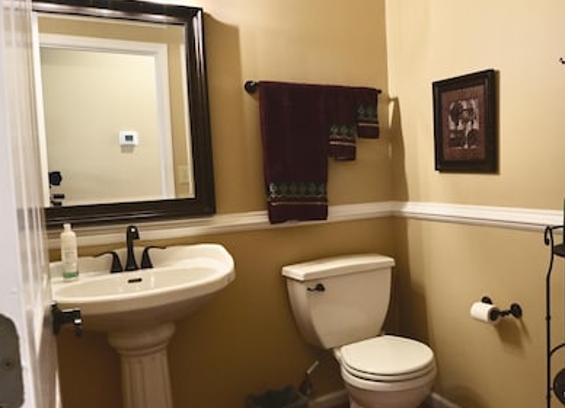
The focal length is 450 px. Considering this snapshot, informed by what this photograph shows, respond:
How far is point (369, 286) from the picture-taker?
220 cm

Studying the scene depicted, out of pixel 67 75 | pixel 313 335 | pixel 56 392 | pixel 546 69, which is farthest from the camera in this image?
pixel 313 335

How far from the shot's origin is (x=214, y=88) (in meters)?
2.04

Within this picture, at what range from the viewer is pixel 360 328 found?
7.22ft

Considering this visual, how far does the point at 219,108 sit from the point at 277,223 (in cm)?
61

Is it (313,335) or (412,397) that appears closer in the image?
(412,397)

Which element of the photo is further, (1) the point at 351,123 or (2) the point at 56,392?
(1) the point at 351,123

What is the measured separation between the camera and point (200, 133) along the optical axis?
2006 mm

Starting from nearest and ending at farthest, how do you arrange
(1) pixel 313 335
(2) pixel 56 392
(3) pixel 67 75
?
1. (2) pixel 56 392
2. (3) pixel 67 75
3. (1) pixel 313 335

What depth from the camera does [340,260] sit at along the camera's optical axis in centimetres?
225

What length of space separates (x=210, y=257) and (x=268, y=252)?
1.06ft

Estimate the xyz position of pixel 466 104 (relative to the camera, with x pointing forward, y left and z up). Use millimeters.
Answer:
(1891, -822, 445)

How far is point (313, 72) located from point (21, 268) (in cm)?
195

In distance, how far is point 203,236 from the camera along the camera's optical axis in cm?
207

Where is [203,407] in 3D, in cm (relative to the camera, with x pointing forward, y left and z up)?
(213, 34, -89)

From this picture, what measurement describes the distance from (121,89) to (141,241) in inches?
25.5

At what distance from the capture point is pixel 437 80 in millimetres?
2037

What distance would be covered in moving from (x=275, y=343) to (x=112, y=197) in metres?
1.03

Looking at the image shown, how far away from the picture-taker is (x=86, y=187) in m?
1.88

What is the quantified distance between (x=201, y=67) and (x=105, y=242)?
84cm

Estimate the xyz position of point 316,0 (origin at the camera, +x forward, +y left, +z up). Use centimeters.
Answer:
(219, -18, 105)

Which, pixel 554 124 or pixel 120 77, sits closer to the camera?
pixel 554 124

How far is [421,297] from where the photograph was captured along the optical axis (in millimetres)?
2310
